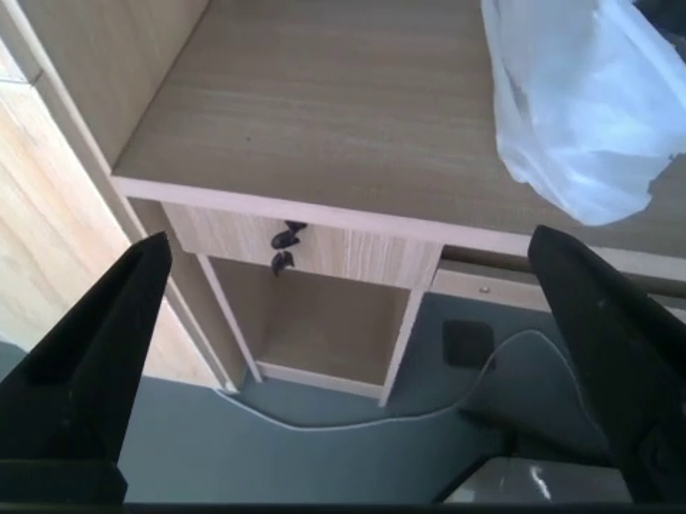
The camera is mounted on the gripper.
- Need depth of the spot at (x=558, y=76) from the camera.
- Maybe 36 cm.
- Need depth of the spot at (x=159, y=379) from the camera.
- Maybe 104 cm.
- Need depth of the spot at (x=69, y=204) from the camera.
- Maybe 45 cm.
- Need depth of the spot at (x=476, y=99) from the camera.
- Maybe 50 cm.
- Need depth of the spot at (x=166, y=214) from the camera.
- Maybe 53 cm.
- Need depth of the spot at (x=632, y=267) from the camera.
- Maybe 42 cm.
